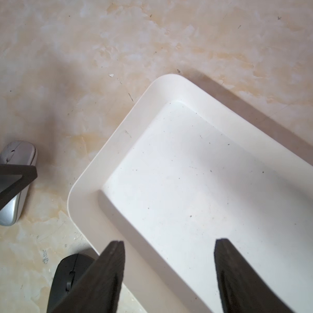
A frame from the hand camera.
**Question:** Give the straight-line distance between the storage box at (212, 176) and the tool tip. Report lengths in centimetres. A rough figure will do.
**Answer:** 12 centimeters

